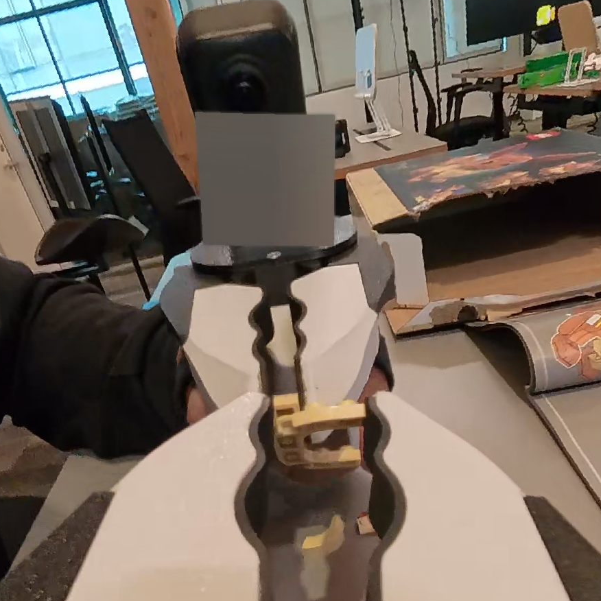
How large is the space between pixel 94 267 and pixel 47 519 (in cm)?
40.4

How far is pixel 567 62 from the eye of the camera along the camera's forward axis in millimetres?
3515

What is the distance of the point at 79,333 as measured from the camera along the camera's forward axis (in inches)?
14.93

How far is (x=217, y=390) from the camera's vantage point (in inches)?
6.49

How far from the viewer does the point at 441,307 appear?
0.424 m

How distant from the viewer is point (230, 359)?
169 millimetres

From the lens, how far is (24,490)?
1.819 meters

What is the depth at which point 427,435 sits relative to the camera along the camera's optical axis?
0.106m

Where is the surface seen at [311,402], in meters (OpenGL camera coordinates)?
(0.003, -0.030, -0.150)

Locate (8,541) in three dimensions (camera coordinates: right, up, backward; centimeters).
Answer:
(-24.9, -20.8, -44.1)

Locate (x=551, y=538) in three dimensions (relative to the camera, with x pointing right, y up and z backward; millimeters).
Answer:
(39, -37, -78)

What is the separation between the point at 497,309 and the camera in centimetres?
42.3

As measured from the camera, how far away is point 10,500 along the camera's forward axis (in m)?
0.503
